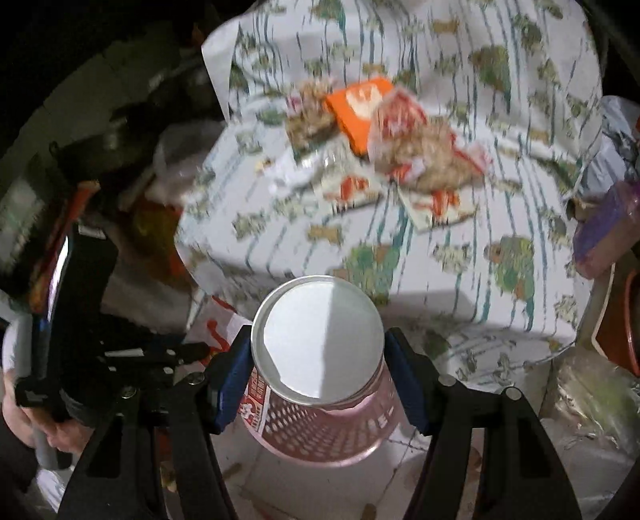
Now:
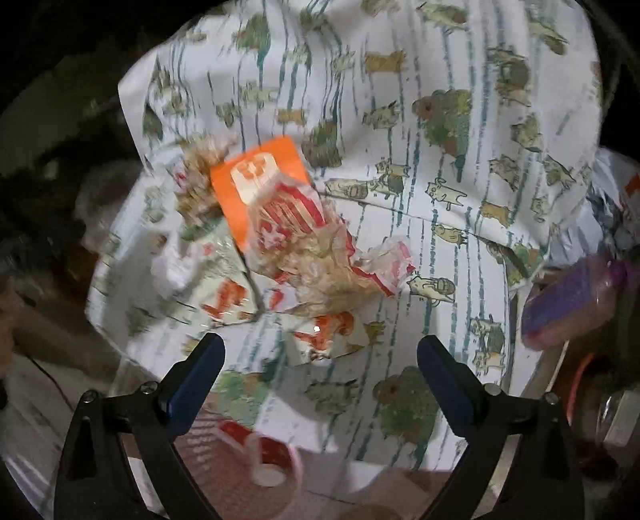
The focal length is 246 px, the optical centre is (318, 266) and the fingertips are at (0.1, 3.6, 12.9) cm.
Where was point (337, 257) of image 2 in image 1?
[445, 142]
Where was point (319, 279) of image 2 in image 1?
[436, 153]
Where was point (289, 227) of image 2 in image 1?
[409, 119]
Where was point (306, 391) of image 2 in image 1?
[432, 254]
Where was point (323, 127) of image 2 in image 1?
[402, 75]
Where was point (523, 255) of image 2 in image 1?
[564, 166]
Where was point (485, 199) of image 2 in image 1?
[529, 126]
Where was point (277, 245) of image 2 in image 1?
[400, 133]
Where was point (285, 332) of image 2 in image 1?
[408, 206]
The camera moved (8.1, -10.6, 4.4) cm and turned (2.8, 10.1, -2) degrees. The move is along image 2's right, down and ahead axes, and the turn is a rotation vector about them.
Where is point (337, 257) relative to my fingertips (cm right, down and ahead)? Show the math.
In image 1: (445, 142)
Lens distortion: too large to triangulate
Depth ~ 18.1 cm
Right of the camera = (x - centre x) * depth / focal length = (337 - 318) * 18.1 / 246 = 1.4 cm
Down from the camera = (y - centre y) * depth / focal length = (257 - 266) * 18.1 / 246 = -0.7 cm
From the fingertips = (right, down, depth) - fingertips = (1.4, -0.7, 18.1) - (0.1, 3.6, 12.9) = (1.3, -4.3, 5.2) cm
Between the fingers? no
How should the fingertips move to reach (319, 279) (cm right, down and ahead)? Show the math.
In image 1: (436, 153)
Lens distortion: too large to triangulate
Depth ~ 17.6 cm
Right of the camera = (x - centre x) * depth / focal length = (319 - 318) * 17.6 / 246 = 0.1 cm
Down from the camera = (y - centre y) * depth / focal length = (279 - 266) * 17.6 / 246 = 0.9 cm
From the fingertips = (right, down, depth) - fingertips = (0.1, 0.9, 17.6) - (0.1, 3.6, 12.9) = (0.0, -2.7, 4.7) cm
Between the fingers? no
